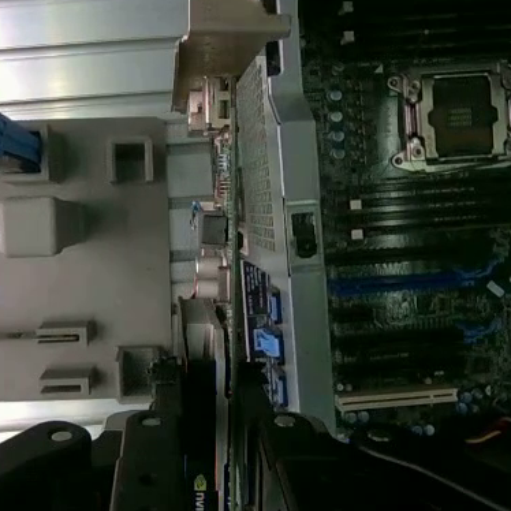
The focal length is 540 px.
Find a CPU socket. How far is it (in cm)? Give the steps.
Pixel: (459, 109)
Edges: (455, 66), (461, 168)
Apparent size = sqrt((461 - 455)^2 + (168 - 66)^2) = 102 px
Real size: about 7.3 cm
Distance = focal length * real size / apparent size = 540 * 7.3 / 102 = 38.6 cm
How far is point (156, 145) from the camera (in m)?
0.395
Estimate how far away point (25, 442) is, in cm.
9.8
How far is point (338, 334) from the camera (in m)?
0.387
